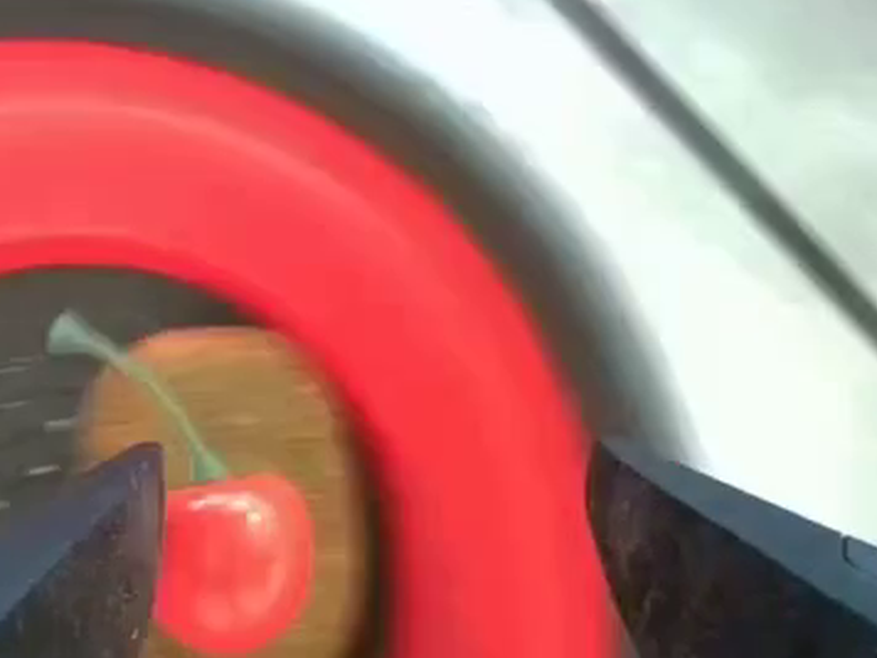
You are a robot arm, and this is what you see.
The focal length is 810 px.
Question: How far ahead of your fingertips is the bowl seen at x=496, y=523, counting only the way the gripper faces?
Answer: 35 millimetres

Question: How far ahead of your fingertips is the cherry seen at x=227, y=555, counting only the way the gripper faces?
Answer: 16 millimetres

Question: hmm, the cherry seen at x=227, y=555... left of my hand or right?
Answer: left

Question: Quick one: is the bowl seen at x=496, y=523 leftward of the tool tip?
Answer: no

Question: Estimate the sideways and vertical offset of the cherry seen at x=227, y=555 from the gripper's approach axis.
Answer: left 26 millimetres, down 22 millimetres

